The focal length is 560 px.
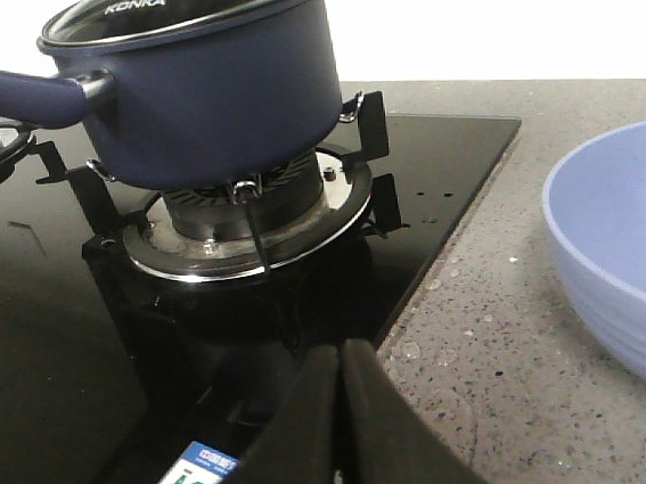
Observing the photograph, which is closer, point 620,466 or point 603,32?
point 620,466

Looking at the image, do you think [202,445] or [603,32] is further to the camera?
[603,32]

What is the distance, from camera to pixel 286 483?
6.8 cm

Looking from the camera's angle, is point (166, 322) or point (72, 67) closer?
point (72, 67)

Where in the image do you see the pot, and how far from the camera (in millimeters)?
(204, 85), 273 millimeters

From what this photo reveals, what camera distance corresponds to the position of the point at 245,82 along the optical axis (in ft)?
0.915

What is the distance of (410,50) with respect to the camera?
0.580 meters

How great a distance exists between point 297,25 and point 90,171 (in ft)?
0.576

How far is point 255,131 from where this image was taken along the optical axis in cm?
29.2

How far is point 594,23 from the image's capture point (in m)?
0.485

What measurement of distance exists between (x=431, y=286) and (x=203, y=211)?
0.148 meters

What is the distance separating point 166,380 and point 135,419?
0.023 meters

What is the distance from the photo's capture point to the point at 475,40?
1.788ft

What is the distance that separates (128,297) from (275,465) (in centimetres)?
29.3

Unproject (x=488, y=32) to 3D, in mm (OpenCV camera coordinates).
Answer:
(160, -202, 533)

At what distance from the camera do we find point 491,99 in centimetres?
49.1

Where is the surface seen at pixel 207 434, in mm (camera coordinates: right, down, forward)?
(-49, 83, 245)

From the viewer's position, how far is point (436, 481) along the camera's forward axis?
2.65 inches
